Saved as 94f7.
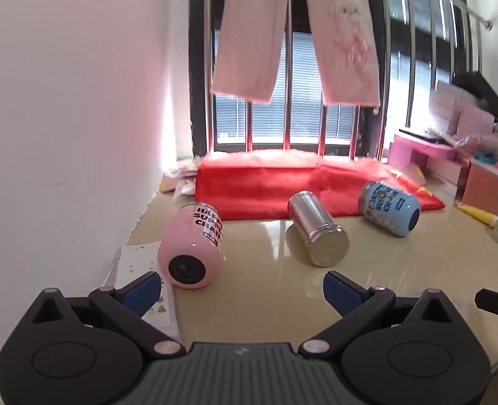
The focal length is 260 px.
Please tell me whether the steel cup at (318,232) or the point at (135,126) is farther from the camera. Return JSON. {"answer": "point at (135,126)"}
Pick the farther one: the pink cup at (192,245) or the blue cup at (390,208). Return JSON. {"answer": "blue cup"}
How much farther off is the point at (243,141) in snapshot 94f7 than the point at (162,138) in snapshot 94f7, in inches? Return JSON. {"answer_in": 7.3}
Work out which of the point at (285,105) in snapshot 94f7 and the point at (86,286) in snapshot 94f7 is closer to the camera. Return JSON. {"answer": "point at (86,286) in snapshot 94f7"}
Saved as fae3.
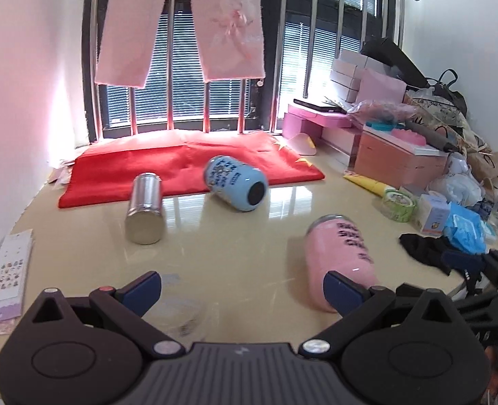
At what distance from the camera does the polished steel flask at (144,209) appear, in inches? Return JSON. {"answer_in": 14.2}
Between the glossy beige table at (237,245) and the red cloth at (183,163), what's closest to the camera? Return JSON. {"answer": "glossy beige table"}
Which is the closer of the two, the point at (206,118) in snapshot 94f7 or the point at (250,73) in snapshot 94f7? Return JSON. {"answer": "point at (250,73) in snapshot 94f7"}
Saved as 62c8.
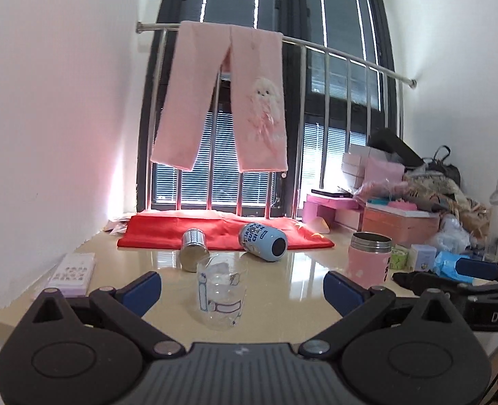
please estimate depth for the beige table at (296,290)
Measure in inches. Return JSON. {"answer_in": 18.3}
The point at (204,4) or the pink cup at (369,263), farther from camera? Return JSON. {"answer": "point at (204,4)"}
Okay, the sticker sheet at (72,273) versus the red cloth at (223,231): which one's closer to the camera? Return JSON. {"answer": "sticker sheet"}
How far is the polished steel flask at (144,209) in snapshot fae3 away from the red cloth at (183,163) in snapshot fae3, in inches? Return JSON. {"answer_in": 11.5}
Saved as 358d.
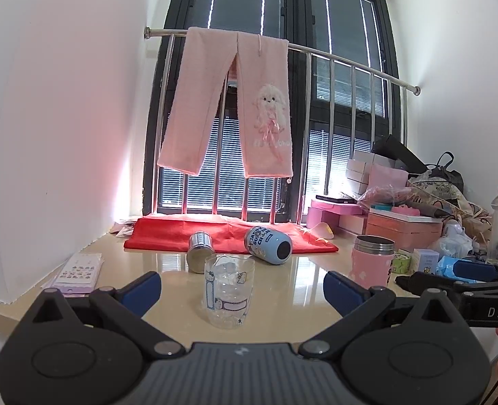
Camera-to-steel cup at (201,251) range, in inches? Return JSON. {"answer_in": 20.6}
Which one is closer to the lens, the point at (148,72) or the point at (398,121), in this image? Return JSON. {"answer": "point at (148,72)"}
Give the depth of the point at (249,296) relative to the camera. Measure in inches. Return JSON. {"answer_in": 13.3}
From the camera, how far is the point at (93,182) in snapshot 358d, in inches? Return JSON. {"answer_in": 25.8}
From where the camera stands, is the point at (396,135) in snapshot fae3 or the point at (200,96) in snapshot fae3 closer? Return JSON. {"answer": "point at (396,135) in snapshot fae3"}
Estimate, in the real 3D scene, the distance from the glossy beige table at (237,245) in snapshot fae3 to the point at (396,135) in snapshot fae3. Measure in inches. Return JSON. {"answer_in": 20.0}
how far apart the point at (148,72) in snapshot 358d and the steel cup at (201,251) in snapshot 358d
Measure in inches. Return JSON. {"answer_in": 37.9}
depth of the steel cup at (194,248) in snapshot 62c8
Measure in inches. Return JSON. {"answer_in": 20.2}
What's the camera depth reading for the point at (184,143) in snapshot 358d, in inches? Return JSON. {"answer_in": 37.5}
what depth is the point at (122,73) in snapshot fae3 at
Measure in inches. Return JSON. {"answer_in": 24.3}
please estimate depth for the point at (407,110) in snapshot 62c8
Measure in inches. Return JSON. {"answer_in": 50.9}
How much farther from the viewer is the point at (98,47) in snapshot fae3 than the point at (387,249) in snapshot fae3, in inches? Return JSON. {"answer_in": 8.8}
